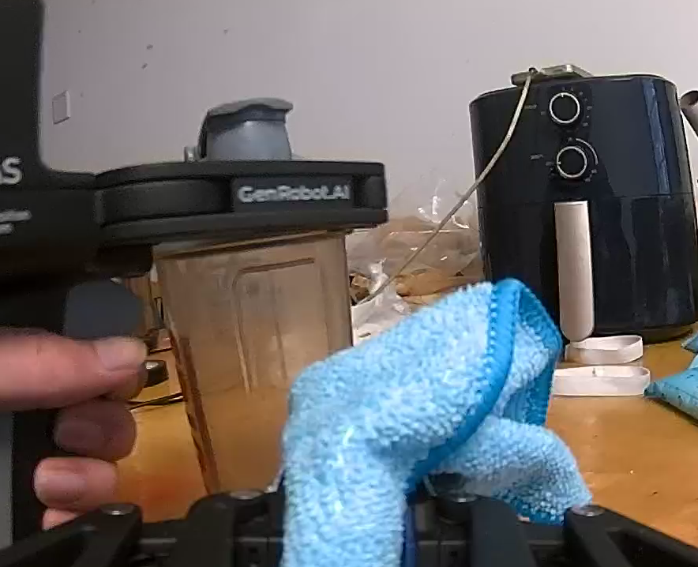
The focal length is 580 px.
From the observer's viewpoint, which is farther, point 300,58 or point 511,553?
point 300,58

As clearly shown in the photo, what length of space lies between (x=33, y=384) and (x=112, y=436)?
0.039 meters

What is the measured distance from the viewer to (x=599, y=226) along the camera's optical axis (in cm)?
56.5

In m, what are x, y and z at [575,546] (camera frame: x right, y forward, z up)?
(0.035, 0.078, -0.040)

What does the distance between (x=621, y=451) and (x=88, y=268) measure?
1.060 ft

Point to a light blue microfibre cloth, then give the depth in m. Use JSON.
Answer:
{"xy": [416, 410], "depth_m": 0.095}

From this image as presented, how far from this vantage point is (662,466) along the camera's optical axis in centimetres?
30.1

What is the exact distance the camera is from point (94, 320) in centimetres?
17.9

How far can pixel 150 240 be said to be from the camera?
0.482 ft

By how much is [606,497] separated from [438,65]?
0.955 m

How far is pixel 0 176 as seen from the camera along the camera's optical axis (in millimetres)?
117

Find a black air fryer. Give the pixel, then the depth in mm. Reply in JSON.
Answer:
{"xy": [587, 221], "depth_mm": 525}

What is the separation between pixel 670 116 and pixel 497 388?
590 mm

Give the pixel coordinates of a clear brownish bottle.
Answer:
(257, 328)

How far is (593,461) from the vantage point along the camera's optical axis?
0.326 metres

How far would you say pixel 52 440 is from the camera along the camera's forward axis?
0.154m

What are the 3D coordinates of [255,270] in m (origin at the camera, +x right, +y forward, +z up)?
(-0.035, 0.219, 0.005)

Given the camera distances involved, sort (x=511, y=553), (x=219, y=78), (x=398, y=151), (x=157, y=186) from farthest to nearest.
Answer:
(x=219, y=78) > (x=398, y=151) > (x=157, y=186) > (x=511, y=553)

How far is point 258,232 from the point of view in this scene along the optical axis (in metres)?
0.166

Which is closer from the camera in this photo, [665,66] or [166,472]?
[166,472]
